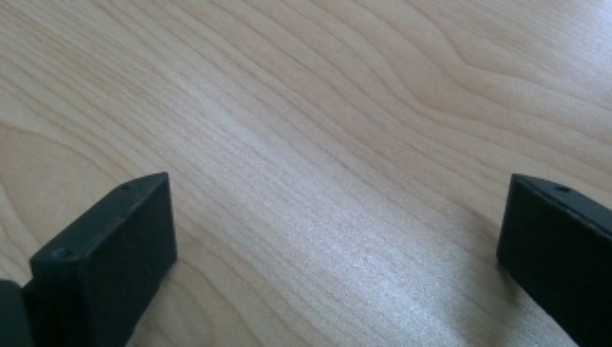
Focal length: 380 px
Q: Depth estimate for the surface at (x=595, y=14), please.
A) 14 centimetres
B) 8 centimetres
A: A)
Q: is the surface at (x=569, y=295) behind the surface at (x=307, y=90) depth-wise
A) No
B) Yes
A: A)
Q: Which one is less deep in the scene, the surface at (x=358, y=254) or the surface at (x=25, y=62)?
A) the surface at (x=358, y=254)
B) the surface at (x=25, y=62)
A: A)
